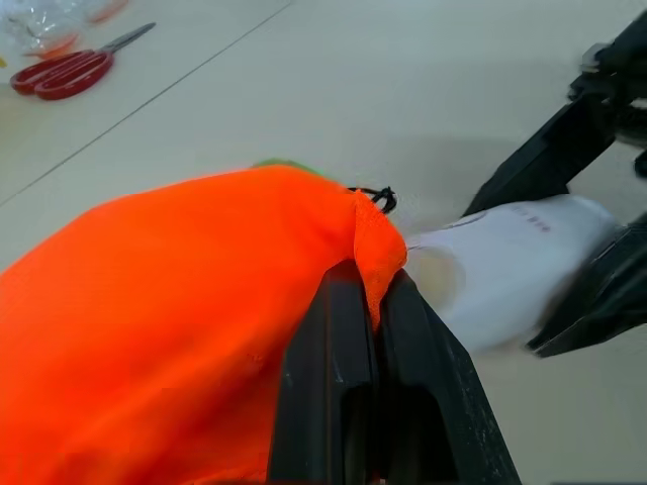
distance the tube seen at <504, 272> and pixel <545, 286>
Answer:
0.4 inches.
distance pixel <570, 152> and pixel <586, 322>
Answer:
2.9 inches.
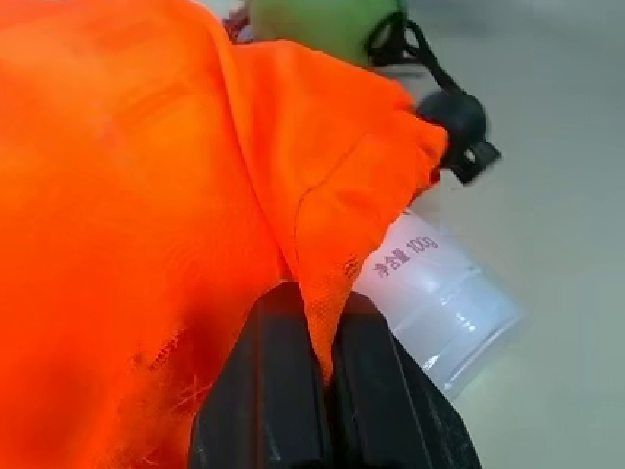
distance pixel <370, 406> and the white tube seen at <435, 295>
Answer:
1.8 inches.
distance pixel <310, 348> and pixel <476, 140>
Answer:
2.9 inches.
